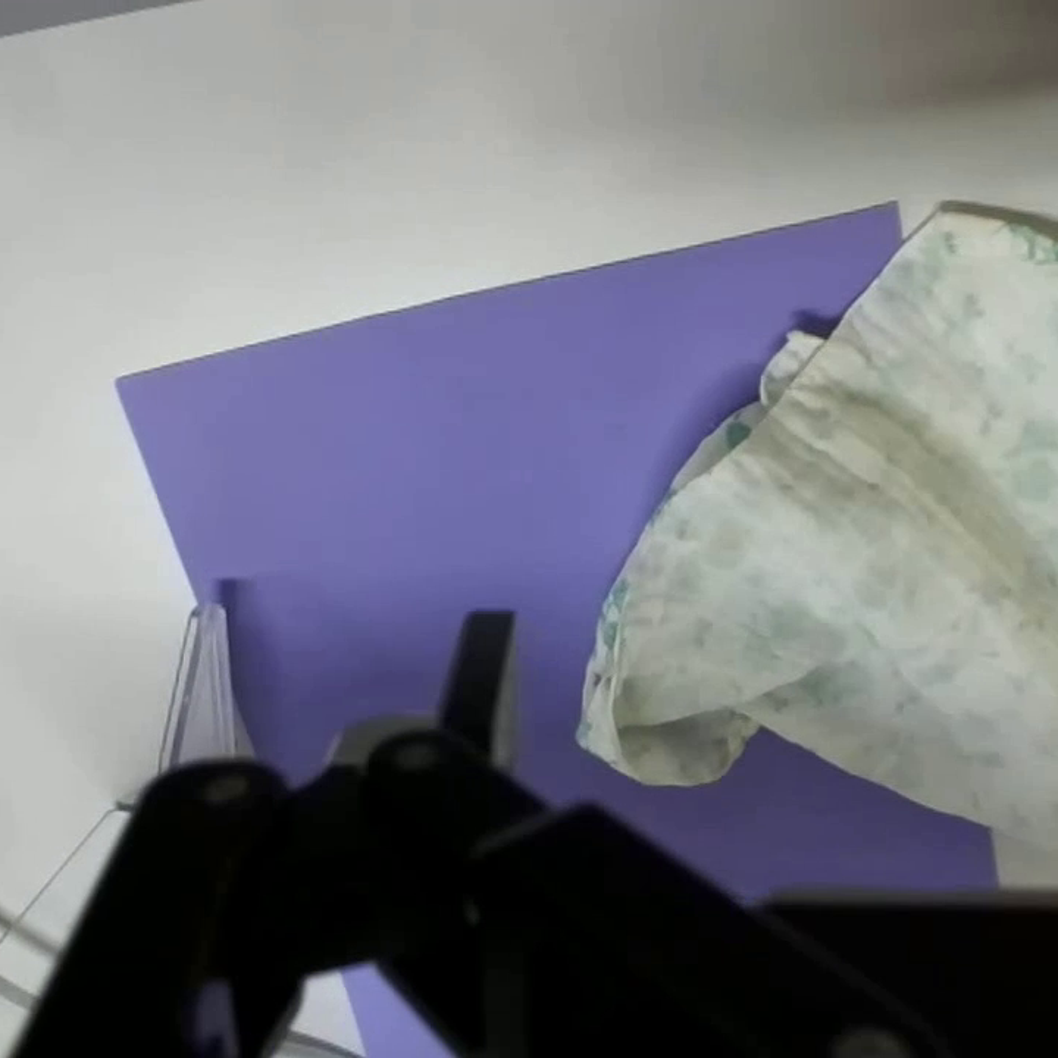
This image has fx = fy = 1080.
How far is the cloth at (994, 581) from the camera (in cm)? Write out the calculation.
True size ≈ 19.0 cm
Edges: (959, 813), (1047, 236)
Size in pixels = √((1047 - 959)² + (813 - 236)²) = 584 px
Distance = focal length × true size / size in pixels = 1080 × 19.0 / 584 = 35.1 cm
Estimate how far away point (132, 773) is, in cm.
41.5
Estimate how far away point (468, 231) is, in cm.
33.4
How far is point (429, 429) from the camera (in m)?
0.356
